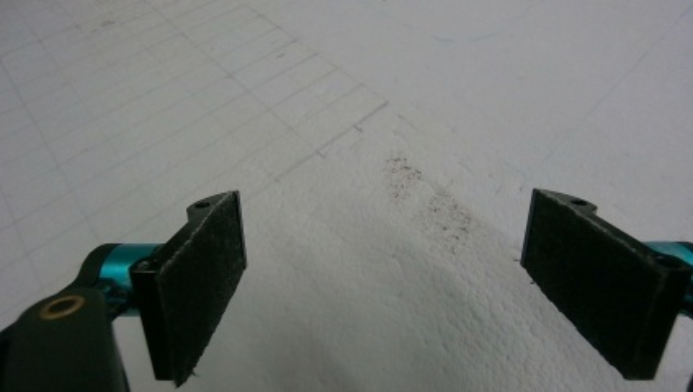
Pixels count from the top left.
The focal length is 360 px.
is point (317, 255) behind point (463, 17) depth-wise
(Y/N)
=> N
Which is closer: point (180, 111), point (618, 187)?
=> Point (618, 187)
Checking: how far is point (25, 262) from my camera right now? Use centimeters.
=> 14.1 centimetres
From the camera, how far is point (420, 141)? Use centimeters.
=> 17.0 centimetres
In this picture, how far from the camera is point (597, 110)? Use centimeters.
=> 17.9 centimetres
